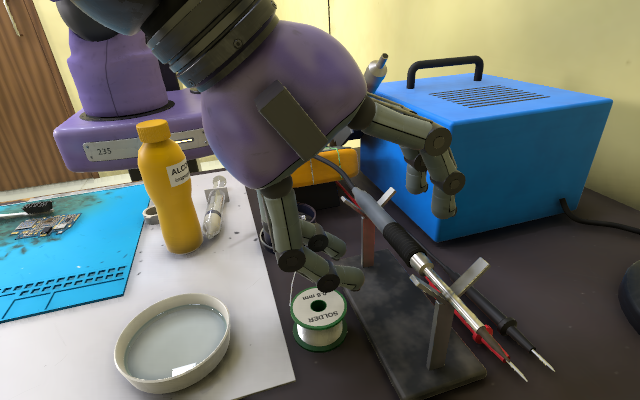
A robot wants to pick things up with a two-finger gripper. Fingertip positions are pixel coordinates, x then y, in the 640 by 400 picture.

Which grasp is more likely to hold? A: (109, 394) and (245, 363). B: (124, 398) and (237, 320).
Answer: B

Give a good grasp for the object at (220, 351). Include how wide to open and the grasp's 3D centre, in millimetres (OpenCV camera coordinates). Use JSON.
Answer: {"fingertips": [[115, 377], [235, 320]], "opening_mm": 90, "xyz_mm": [-108, 113, 269]}

